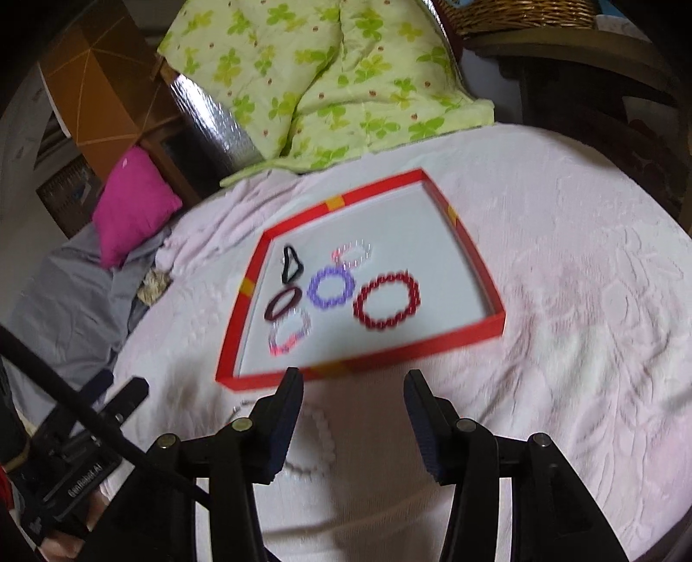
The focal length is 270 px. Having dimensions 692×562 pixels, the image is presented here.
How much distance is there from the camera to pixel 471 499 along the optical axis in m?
0.046

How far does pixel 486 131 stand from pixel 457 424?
0.616 m

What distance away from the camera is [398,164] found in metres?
0.455

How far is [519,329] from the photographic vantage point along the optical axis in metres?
0.180

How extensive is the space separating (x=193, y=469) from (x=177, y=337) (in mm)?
408

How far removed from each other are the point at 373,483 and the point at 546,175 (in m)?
0.432

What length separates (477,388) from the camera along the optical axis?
0.167 m

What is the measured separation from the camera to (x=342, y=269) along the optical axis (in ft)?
0.975

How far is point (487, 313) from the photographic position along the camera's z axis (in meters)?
0.196

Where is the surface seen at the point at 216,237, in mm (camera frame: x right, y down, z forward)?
(-322, -159, 567)

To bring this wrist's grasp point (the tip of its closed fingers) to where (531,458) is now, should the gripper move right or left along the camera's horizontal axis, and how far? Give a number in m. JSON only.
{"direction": "right", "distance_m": 0.053}

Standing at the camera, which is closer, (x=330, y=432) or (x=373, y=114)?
(x=330, y=432)

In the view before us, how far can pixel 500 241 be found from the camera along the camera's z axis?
0.798ft

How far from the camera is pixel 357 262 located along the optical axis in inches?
11.57

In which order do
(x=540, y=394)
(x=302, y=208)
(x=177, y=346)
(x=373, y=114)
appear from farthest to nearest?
1. (x=373, y=114)
2. (x=302, y=208)
3. (x=177, y=346)
4. (x=540, y=394)

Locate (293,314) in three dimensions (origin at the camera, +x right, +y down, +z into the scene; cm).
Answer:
(-6.2, 1.1, 28.4)

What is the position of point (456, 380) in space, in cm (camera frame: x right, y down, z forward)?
(7.7, 5.6, 17.7)

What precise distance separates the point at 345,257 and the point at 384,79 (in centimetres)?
65.8

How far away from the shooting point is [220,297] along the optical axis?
0.399 m

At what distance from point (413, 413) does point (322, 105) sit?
2.822ft

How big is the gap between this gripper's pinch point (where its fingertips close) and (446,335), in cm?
8.2

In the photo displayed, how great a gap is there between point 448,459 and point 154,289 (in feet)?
2.602

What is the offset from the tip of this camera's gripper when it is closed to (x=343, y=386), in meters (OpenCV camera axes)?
(-0.007, 0.032, 0.082)

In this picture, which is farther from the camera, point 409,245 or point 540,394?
point 409,245

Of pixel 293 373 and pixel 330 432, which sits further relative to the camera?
pixel 330 432

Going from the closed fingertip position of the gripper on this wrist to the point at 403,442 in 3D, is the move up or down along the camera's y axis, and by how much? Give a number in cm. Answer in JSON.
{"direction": "down", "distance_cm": 6.0}

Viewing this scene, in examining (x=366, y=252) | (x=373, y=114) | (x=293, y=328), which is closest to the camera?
(x=293, y=328)
